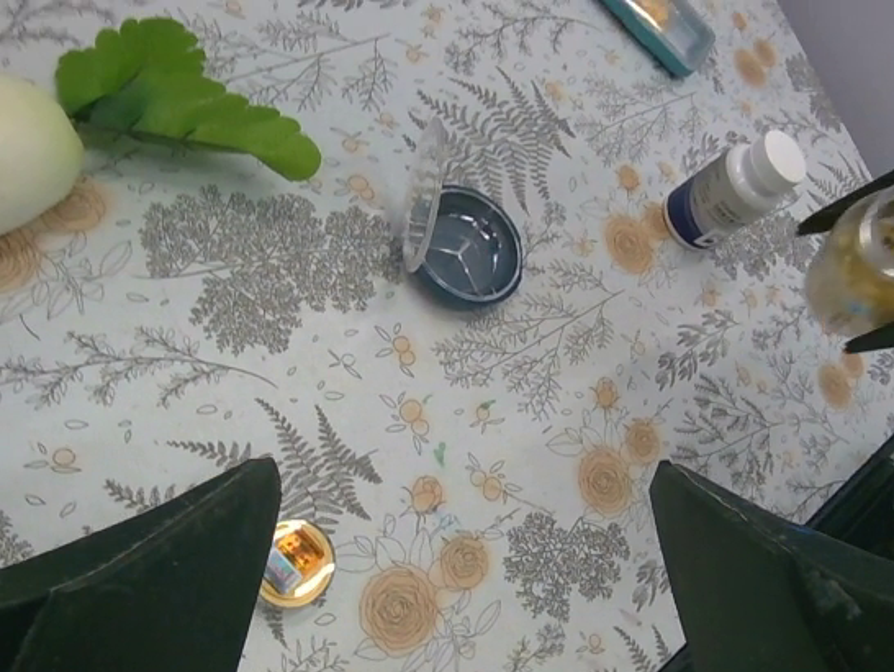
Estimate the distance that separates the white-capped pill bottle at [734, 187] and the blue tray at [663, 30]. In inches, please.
Best guess: 7.1 inches.

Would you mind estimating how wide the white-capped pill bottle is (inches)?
I'd say 2.0 inches.

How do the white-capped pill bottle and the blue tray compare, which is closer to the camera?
The nearer one is the white-capped pill bottle.

